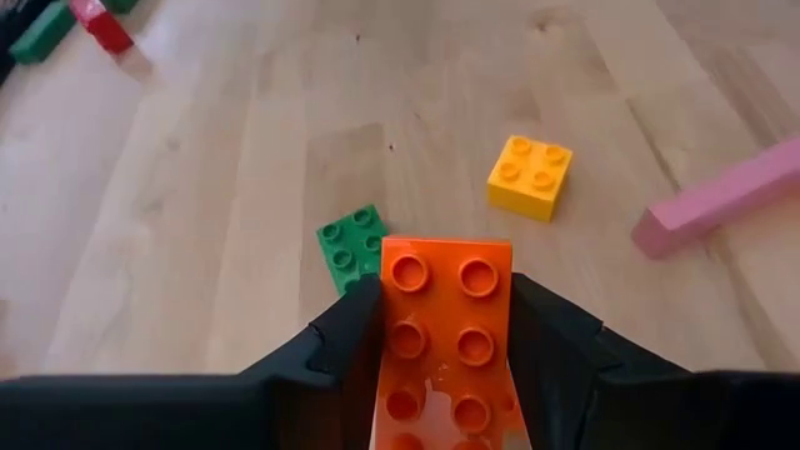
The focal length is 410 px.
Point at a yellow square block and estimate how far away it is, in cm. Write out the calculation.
Location: (529, 178)
Edges: (515, 212), (539, 142)
Size in pixels = sqrt((539 - 515)^2 + (212 - 142)^2) = 74 px
True size ≈ 3.6 cm
Depth = focal length * true size / size in pixels = 410 * 3.6 / 74 = 19.9 cm
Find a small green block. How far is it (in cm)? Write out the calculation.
Location: (350, 240)
Edges: (327, 264), (383, 237)
Size in pixels = sqrt((383 - 327)^2 + (264 - 237)^2) = 62 px
True size ≈ 2.8 cm
Depth = focal length * true size / size in pixels = 410 * 2.8 / 62 = 18.5 cm
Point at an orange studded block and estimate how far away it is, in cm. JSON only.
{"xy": [445, 326], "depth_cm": 9.7}
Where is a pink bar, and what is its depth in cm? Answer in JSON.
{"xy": [729, 199], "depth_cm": 16.2}
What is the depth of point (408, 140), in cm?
24.1
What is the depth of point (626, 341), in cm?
6.9
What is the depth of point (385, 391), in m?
0.099
